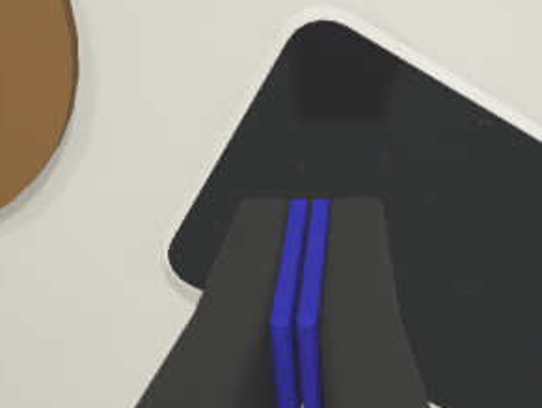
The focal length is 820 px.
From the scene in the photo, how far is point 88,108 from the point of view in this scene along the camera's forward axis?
6.65 inches

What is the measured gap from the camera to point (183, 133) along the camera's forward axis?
0.554ft

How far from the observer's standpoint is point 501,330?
0.173m

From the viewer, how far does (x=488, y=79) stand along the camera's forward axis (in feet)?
0.508

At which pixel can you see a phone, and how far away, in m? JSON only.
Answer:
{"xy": [526, 265], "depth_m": 0.164}

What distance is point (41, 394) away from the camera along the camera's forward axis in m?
0.208

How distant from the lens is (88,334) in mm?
197
